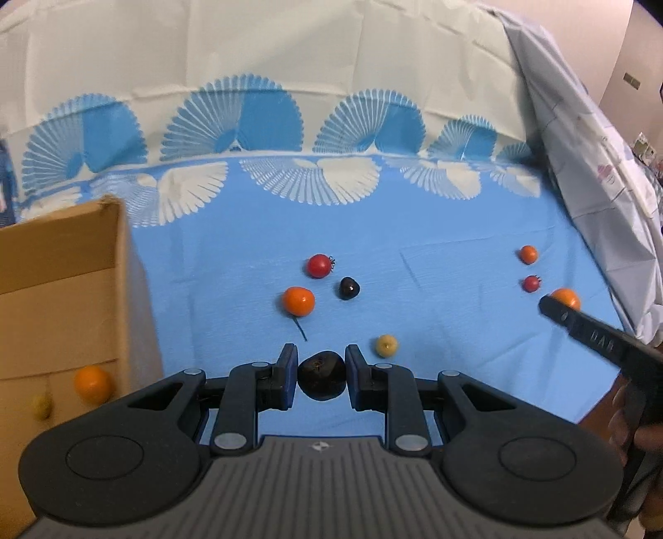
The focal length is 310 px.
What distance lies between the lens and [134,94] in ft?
1.246

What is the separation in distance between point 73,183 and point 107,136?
0.377 ft

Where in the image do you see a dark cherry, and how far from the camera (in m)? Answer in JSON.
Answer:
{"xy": [321, 380], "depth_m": 0.137}

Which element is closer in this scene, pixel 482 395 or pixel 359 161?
pixel 482 395

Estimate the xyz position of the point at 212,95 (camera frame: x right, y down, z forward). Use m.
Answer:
(-0.193, -0.314, 0.444)

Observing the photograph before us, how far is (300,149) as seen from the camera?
58.5cm

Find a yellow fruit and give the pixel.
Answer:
(42, 406)

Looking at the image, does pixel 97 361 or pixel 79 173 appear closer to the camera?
pixel 97 361

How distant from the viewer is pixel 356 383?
0.348ft

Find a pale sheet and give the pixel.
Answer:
(580, 145)

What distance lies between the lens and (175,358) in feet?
1.011

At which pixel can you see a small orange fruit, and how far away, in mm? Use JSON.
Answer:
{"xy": [528, 254], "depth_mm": 511}

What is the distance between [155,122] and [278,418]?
49.9 cm

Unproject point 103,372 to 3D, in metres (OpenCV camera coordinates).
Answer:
(-0.210, 0.091, 0.228)

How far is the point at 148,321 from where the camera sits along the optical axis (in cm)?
29.5

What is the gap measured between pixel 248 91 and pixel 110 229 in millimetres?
346

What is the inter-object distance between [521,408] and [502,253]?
1.798 feet

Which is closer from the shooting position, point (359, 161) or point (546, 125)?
point (359, 161)

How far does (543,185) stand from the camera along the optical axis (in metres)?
0.765

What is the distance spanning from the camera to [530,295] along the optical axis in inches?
18.41

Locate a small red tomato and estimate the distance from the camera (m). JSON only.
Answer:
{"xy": [531, 283], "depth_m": 0.465}

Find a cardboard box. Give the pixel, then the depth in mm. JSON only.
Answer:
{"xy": [62, 290], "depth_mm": 287}

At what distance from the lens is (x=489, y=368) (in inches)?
14.13
